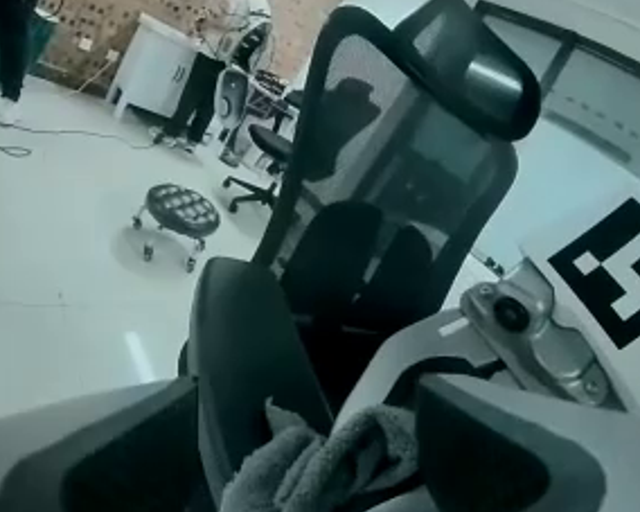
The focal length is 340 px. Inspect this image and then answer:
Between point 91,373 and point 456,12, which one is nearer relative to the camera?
point 456,12

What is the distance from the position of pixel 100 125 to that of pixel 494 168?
99.74 inches

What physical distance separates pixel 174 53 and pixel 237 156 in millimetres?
1139

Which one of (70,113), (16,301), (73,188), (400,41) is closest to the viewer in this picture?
(400,41)

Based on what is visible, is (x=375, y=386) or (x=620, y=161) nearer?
(x=375, y=386)

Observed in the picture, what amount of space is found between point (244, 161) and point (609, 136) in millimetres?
3293

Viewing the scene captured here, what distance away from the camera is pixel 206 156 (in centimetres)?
285.2

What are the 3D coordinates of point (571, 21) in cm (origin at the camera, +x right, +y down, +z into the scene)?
(219.7, -194.2, 213.4)

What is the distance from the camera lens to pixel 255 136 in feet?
7.038

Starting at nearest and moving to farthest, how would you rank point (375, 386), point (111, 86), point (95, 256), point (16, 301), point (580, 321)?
1. point (580, 321)
2. point (375, 386)
3. point (16, 301)
4. point (95, 256)
5. point (111, 86)

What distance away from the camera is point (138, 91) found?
2317 millimetres

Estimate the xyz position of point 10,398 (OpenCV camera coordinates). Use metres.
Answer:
(-0.729, 0.363, 0.620)

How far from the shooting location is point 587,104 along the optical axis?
2.285 meters

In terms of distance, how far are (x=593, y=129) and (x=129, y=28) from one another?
399.2 cm

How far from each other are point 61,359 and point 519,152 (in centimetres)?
327.8

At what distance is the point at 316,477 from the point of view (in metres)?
0.128

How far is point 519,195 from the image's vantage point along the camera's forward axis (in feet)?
8.637

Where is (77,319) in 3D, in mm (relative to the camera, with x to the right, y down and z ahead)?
(-746, 213, 923)

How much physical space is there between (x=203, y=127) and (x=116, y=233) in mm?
1649

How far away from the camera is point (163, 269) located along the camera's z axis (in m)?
1.363

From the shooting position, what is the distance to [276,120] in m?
2.940

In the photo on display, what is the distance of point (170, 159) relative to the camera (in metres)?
2.345

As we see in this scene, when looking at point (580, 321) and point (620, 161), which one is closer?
point (580, 321)
